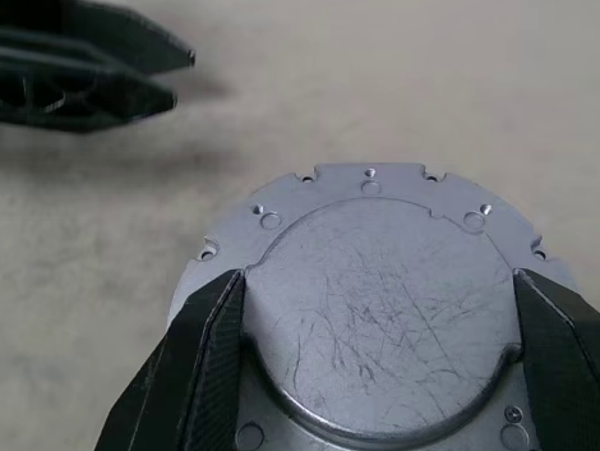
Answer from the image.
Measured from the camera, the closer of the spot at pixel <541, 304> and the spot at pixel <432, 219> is the spot at pixel <541, 304>.
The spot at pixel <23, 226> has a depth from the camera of 0.17 metres.
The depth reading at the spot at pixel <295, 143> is 0.19 metres.
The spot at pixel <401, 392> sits 0.09 metres from the camera.
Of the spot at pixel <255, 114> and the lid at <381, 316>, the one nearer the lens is the lid at <381, 316>.
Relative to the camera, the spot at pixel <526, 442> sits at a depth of 0.08 metres.
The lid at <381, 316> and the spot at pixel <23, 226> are 0.13 metres apart.
